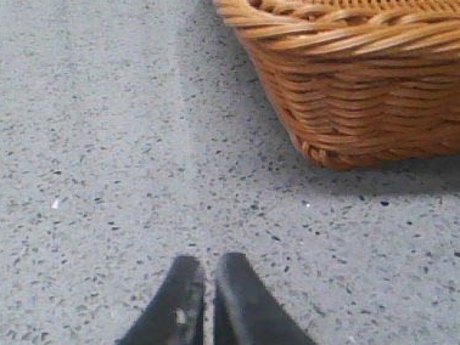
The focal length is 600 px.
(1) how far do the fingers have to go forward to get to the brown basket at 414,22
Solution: about 0.073 m
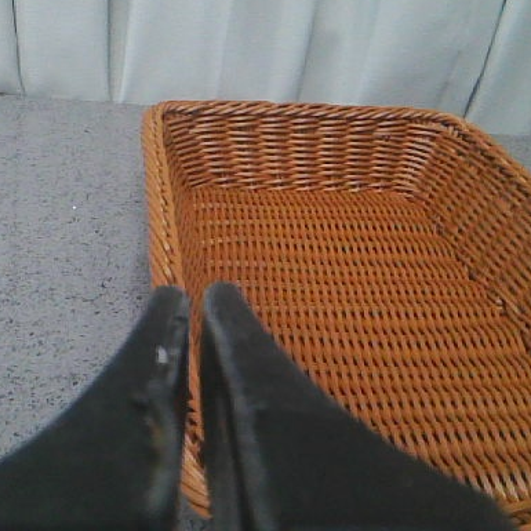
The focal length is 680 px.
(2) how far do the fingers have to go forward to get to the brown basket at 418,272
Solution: about 0.271 m
